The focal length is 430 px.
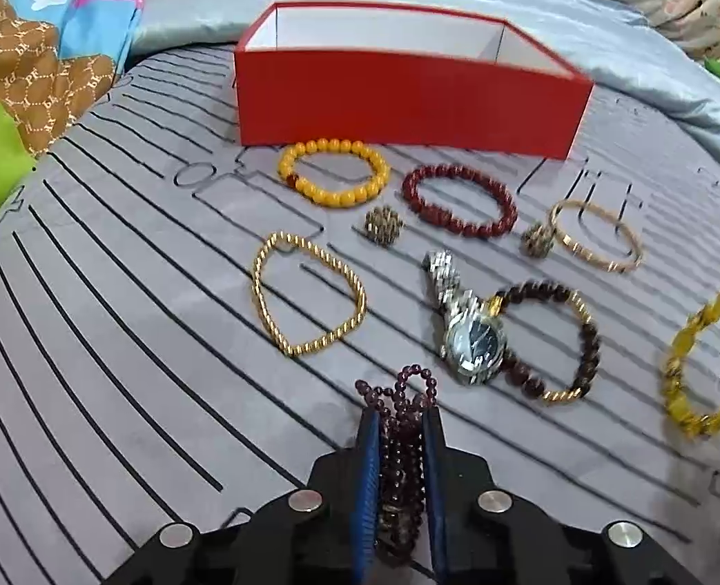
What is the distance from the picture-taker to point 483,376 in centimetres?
15.4

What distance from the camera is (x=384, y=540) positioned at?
0.370ft

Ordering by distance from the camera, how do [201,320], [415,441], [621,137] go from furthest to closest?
[621,137], [201,320], [415,441]

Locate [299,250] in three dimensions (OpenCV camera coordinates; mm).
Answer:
(-28, -20, 196)

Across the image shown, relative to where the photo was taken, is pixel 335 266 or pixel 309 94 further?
pixel 309 94

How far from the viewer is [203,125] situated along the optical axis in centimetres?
27.4

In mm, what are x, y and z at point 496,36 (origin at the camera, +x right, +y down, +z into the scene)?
(130, -259, 355)

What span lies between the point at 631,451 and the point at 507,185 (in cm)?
17.0

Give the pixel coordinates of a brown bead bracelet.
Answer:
(551, 344)

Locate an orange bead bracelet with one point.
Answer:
(334, 172)

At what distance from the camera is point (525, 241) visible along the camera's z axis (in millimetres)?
205

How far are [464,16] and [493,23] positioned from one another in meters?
0.031

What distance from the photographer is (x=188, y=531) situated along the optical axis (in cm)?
6.7

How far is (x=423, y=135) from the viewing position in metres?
0.257

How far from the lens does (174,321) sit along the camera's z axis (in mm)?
166

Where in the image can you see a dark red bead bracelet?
[460, 199]

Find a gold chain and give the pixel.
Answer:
(308,303)

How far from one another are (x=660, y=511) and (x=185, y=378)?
0.190m

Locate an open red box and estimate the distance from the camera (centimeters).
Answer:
(410, 99), 23.6 centimeters

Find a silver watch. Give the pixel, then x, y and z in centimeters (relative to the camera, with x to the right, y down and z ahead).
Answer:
(465, 323), at (4.0, 1.2, 15.7)

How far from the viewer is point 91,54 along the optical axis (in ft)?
1.123

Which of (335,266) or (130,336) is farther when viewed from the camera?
(335,266)

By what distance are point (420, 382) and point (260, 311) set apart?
70 mm
